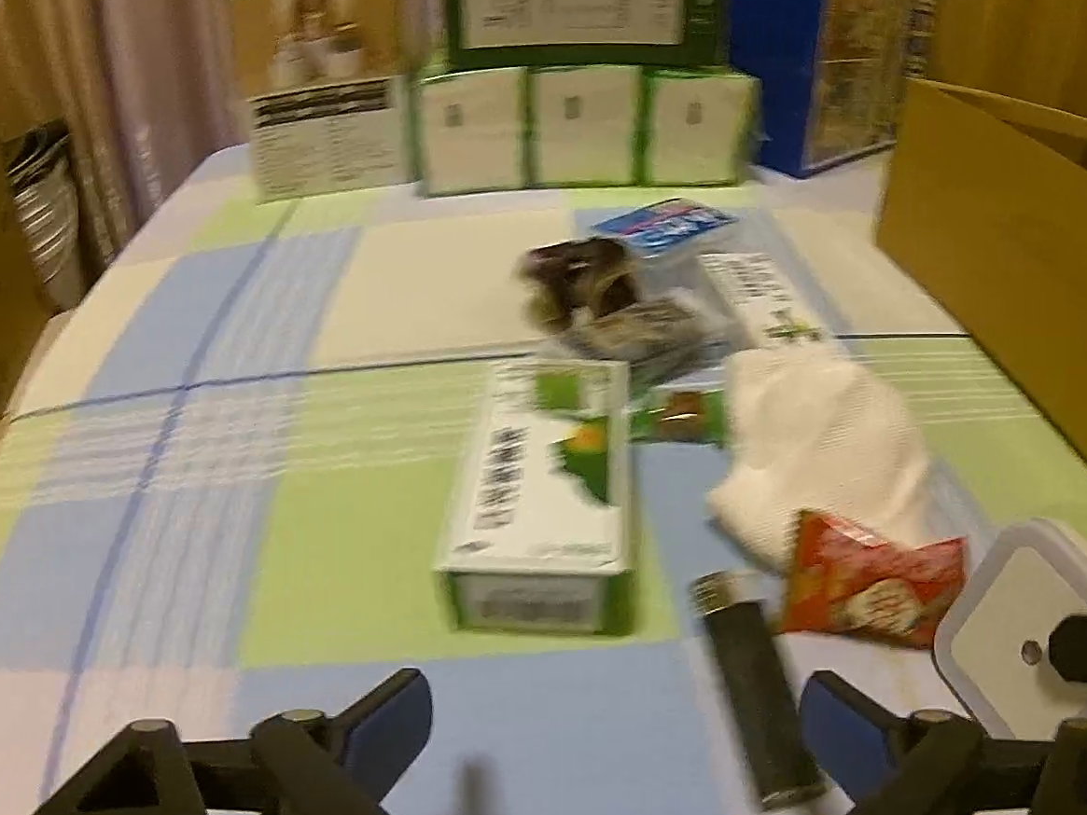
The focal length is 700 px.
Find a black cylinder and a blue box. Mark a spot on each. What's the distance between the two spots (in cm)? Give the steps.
Black cylinder: at (754, 682), depth ≈ 20.5 cm
Blue box: at (835, 59), depth ≈ 47.3 cm
Gap in the image plane ≈ 45.2 cm
Depth gap = 47.3 - 20.5 = 26.8 cm
Total distance = sqrt(gap in the image plane^2 + depth gap^2) = sqrt(45.2^2 + 26.8^2) = 52.5 cm
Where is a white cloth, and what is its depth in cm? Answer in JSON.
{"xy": [825, 450], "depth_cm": 24.1}
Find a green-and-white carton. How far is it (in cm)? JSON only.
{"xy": [545, 495], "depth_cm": 22.8}
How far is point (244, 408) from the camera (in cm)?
30.4
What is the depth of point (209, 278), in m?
0.393
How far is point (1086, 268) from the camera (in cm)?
27.1
